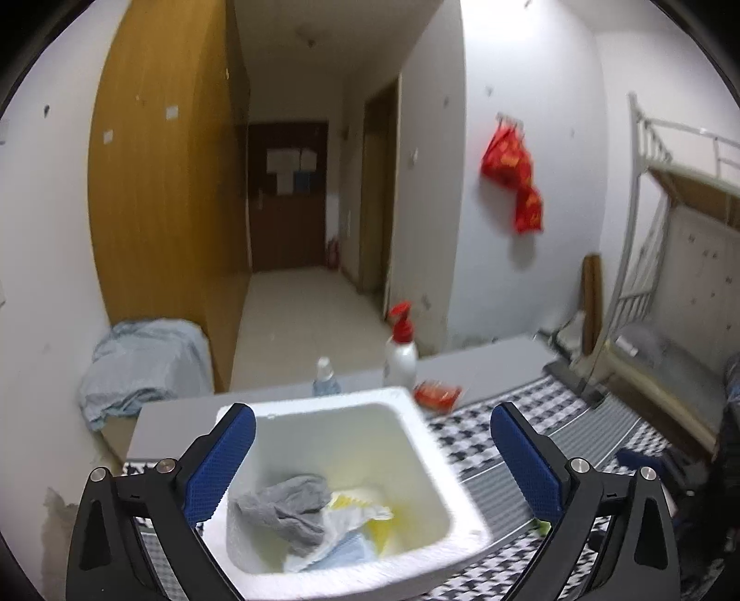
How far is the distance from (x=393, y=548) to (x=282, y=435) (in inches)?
6.87

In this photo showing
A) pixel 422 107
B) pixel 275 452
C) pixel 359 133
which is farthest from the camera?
pixel 359 133

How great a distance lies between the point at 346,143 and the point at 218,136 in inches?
76.26

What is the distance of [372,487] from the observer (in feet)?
1.006

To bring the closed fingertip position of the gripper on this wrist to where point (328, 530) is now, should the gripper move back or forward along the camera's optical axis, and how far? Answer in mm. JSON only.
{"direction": "forward", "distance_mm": 45}

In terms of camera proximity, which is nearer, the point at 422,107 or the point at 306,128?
the point at 422,107

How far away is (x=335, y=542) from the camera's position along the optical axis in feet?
0.547

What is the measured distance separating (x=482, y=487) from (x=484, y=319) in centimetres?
145.8

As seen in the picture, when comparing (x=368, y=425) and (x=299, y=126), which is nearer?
(x=368, y=425)

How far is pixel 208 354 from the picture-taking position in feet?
4.003

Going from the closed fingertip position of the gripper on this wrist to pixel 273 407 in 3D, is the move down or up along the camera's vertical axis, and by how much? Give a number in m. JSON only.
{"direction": "down", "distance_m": 0.043}

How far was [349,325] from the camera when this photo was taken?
2.390 m

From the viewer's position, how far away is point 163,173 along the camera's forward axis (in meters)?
0.864

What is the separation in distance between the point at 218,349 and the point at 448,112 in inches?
72.21

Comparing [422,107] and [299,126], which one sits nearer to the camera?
[422,107]

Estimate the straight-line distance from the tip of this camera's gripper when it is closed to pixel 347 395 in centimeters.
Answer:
13.7

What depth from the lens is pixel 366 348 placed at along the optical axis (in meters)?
2.074

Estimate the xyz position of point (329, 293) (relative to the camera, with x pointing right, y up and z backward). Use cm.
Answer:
(-45.4, 29.9, -304.1)

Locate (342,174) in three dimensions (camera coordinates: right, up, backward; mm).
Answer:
(-381, 1863, -3241)

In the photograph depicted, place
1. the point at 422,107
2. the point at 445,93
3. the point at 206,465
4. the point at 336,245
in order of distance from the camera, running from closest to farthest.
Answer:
1. the point at 206,465
2. the point at 445,93
3. the point at 422,107
4. the point at 336,245

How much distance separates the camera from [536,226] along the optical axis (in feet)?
4.522

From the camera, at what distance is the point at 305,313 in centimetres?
256.8

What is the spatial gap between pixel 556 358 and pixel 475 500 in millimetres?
468

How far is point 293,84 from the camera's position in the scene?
263.2cm

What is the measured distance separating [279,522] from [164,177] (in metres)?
1.345

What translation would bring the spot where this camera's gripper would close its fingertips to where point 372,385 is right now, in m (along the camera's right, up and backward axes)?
(0.001, -0.085, -0.391)

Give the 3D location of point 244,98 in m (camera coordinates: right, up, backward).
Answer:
(-1.395, 2.449, -2.163)
